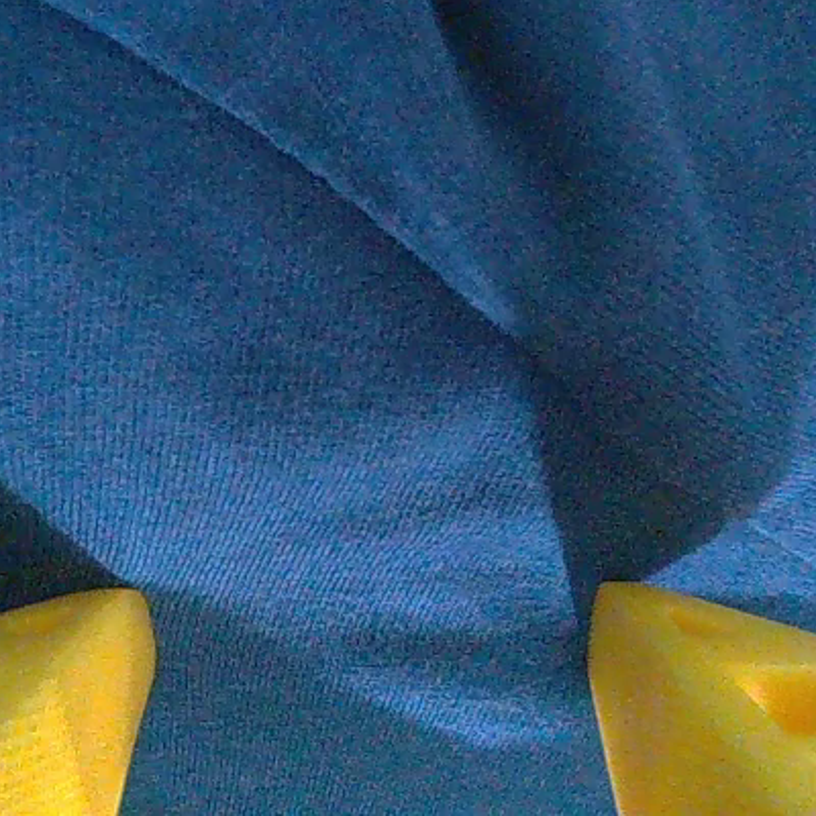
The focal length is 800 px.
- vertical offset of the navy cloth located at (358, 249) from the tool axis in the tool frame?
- You'd move 1.8 inches up.
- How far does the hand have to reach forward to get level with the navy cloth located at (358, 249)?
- Looks like 0.2 inches.
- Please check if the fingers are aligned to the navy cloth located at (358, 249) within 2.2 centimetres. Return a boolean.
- False
